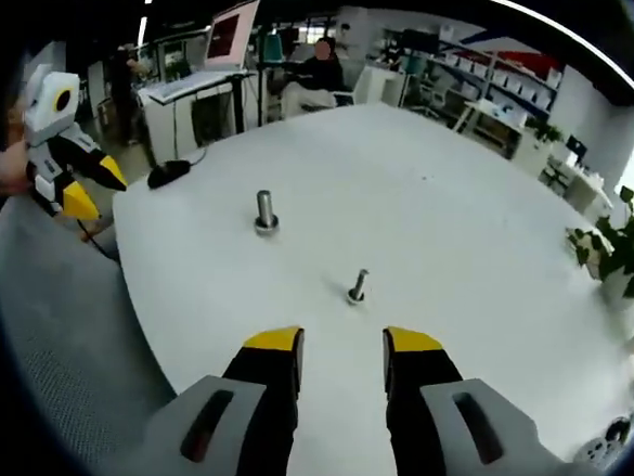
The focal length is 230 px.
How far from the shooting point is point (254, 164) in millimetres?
476

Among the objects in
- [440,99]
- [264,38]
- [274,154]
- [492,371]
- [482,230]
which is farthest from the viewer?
[440,99]

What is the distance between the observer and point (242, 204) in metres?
0.382

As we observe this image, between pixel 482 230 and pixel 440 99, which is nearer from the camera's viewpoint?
pixel 482 230

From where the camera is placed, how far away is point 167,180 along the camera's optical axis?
420mm

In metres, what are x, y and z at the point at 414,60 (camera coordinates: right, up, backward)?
(1.709, 3.218, -2.946)

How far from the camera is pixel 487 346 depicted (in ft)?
0.702

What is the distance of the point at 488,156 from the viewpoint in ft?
2.181

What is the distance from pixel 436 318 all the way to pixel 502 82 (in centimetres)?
551.0

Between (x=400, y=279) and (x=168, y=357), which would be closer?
(x=168, y=357)

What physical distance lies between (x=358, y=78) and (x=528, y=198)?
2.305 meters

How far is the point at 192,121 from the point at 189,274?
199.5cm

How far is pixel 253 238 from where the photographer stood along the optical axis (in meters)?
0.330

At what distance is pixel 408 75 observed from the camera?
3.141 metres

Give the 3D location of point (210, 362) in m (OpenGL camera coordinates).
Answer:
(-0.117, -0.135, -0.203)

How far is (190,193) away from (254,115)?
6.914ft

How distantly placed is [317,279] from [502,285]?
300mm

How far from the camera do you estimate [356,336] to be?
23.7 cm

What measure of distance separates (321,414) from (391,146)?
62.8 centimetres

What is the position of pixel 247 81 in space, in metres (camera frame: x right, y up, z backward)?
(-0.752, 1.598, -1.901)

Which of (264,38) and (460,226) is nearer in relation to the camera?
(460,226)

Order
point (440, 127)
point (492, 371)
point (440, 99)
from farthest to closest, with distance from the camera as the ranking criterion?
1. point (440, 99)
2. point (440, 127)
3. point (492, 371)

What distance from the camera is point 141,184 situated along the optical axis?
0.423m
